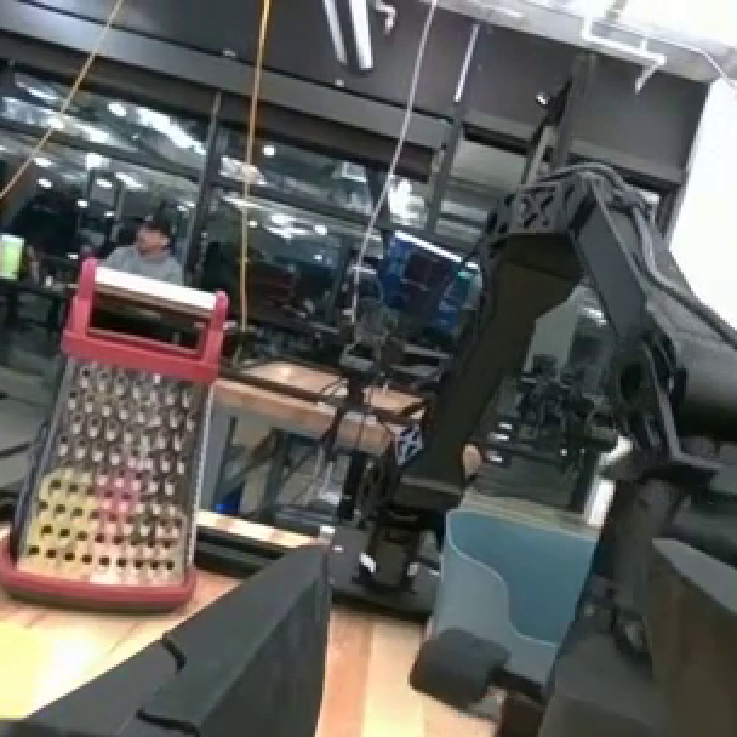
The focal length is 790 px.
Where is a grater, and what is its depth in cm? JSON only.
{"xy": [93, 549], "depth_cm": 59.9}
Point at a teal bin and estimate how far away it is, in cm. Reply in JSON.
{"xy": [493, 602], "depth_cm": 57.0}
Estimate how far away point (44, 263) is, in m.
4.182
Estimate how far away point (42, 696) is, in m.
0.479
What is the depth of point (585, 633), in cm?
34.6
